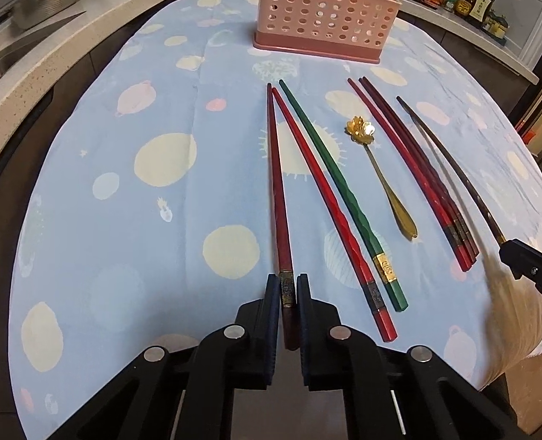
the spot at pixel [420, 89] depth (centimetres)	29
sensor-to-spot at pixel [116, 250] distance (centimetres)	15
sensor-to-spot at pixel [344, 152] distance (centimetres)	20
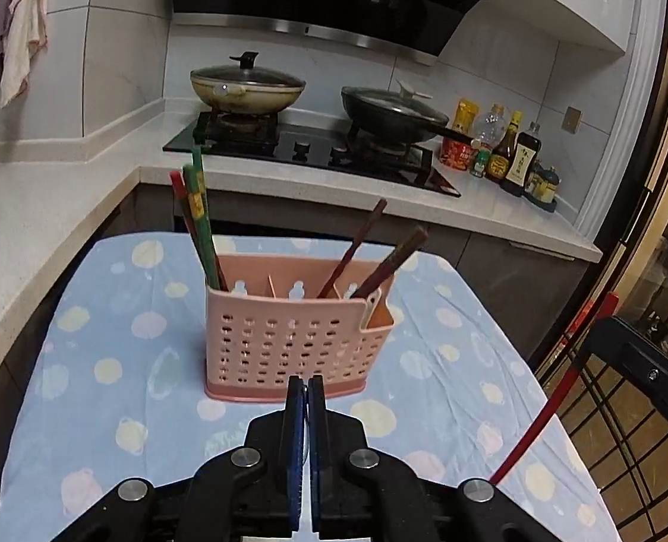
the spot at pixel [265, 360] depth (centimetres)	33
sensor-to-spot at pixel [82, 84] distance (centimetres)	56
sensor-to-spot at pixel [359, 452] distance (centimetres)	8
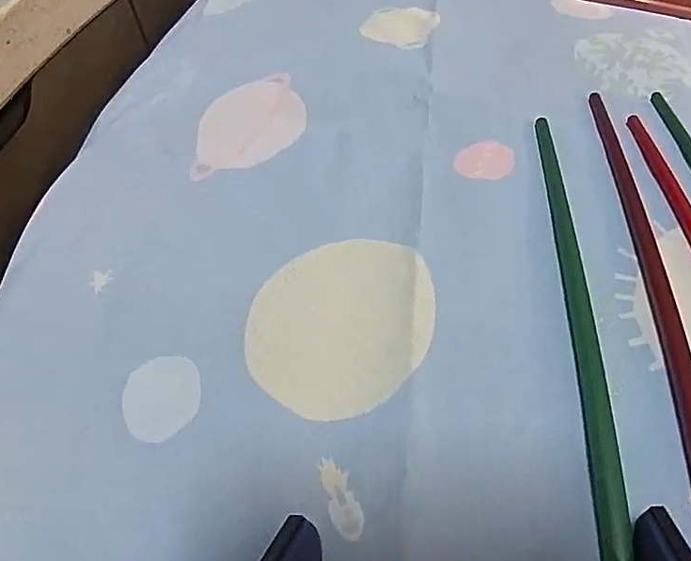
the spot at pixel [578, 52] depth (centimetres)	21
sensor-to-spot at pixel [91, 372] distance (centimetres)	16
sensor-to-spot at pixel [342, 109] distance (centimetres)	21
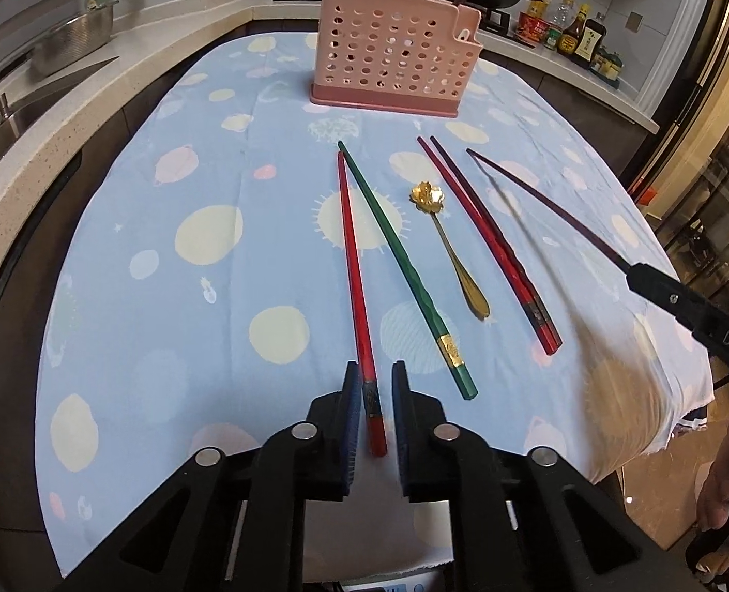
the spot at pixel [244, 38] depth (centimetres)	42
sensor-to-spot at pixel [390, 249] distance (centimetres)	21
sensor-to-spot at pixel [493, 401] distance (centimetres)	17
